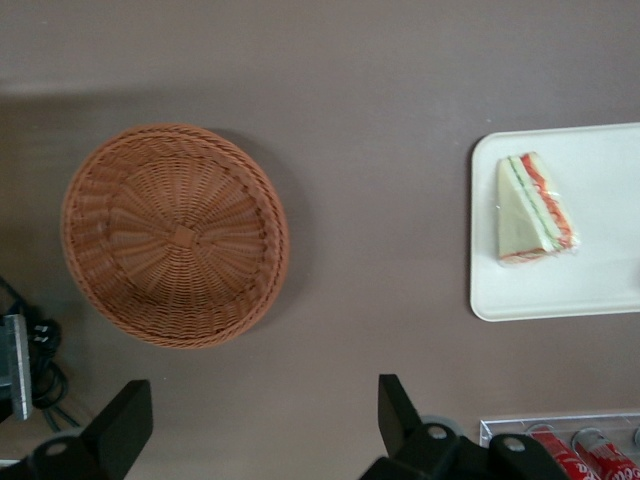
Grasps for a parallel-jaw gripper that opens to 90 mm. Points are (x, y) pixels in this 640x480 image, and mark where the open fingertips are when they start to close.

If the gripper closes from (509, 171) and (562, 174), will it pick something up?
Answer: No

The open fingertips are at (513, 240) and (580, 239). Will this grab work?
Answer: Yes

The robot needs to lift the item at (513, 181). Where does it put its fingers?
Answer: [[530, 260], [575, 207]]

